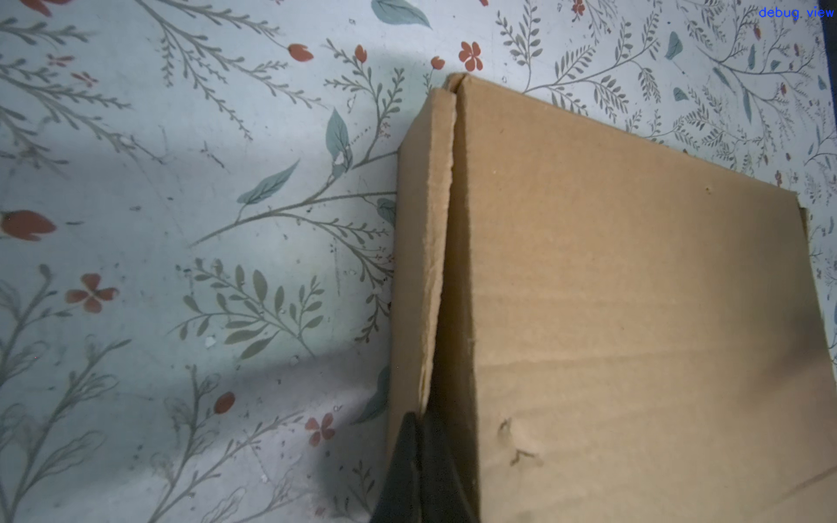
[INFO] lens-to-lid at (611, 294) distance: 115mm
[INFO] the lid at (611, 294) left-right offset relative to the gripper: 76mm right
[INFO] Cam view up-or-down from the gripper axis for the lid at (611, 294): up
